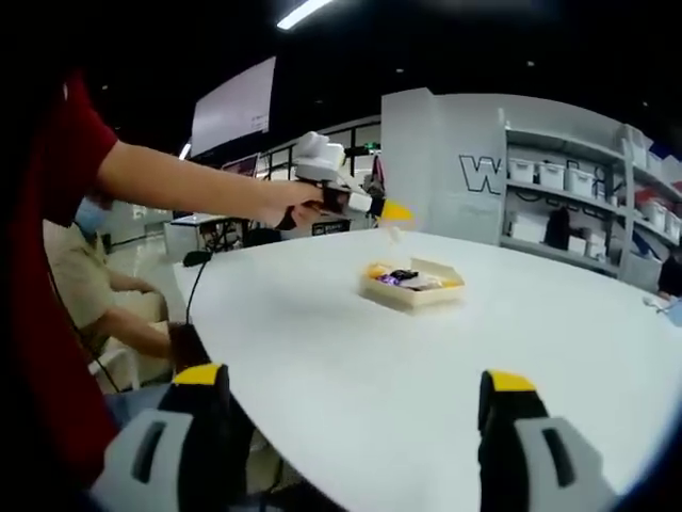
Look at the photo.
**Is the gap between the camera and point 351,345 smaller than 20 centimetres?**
no

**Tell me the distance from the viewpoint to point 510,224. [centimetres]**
184

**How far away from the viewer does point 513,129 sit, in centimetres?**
137

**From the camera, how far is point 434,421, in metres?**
0.15

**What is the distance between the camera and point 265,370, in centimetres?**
20

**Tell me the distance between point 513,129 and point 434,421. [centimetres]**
235

